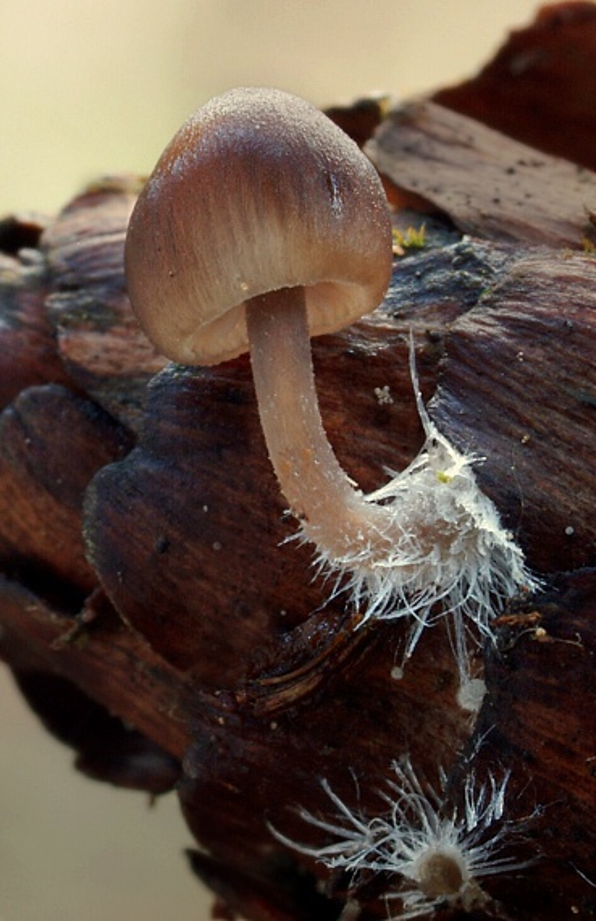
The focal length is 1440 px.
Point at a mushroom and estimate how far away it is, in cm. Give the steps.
Pixel: (277, 286)
Edge pixels: (199, 112), (432, 606)
Size in the image = sqrt((432 - 199)**2 + (606 - 112)**2) = 546 px
True size ~ 2.5 cm
Depth = focal length * true size / size in the image = 1440 * 2.5 / 546 = 6.6 cm
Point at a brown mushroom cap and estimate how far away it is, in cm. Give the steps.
Pixel: (256, 227)
Edge pixels: (136, 311), (359, 149)
Size in the image = sqrt((359 - 136)**2 + (311 - 149)**2) = 276 px
True size ~ 1.2 cm
Depth = focal length * true size / size in the image = 1440 * 1.2 / 276 = 6.3 cm
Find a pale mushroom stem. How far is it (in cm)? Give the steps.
Pixel: (302, 430)
Edge pixels: (260, 298), (344, 553)
Size in the image = sqrt((344 - 260)**2 + (553 - 298)**2) = 268 px
True size ~ 1.3 cm
Depth = focal length * true size / size in the image = 1440 * 1.3 / 268 = 7.0 cm
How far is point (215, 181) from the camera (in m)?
0.064
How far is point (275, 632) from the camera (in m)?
0.071
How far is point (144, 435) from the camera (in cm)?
7.4
